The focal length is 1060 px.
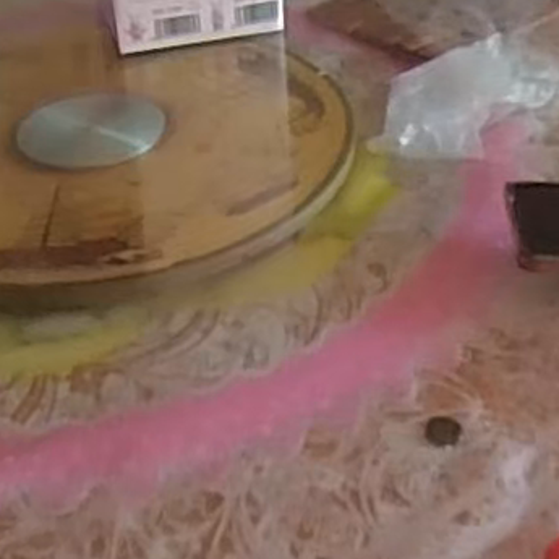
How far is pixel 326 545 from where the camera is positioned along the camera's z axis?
445 mm

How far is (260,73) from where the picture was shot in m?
0.757

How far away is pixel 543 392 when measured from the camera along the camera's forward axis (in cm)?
51.0

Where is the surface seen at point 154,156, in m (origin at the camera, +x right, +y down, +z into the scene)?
(-0.077, -0.076, 0.654)

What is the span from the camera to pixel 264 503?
18.23 inches

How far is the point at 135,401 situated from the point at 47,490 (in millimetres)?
59

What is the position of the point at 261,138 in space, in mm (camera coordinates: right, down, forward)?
(-11, -88, 659)

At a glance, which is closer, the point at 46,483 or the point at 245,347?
the point at 46,483

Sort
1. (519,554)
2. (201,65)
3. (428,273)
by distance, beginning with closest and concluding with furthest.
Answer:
(519,554), (428,273), (201,65)

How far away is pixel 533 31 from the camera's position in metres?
0.803

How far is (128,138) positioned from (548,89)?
0.280 meters

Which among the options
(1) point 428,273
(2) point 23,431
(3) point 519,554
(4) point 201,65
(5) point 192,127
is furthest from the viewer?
(4) point 201,65

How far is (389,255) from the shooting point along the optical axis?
1.900 feet

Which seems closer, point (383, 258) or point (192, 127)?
point (383, 258)

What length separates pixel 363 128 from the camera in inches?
26.53

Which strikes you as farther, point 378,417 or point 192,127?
point 192,127

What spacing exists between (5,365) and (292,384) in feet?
0.463

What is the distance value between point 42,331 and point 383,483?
0.193m

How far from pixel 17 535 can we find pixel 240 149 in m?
0.283

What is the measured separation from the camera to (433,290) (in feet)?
1.839

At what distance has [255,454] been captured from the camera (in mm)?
483

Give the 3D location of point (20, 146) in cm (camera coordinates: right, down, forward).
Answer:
(-16.4, -8.4, 66.2)

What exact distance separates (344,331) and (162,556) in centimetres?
14.9
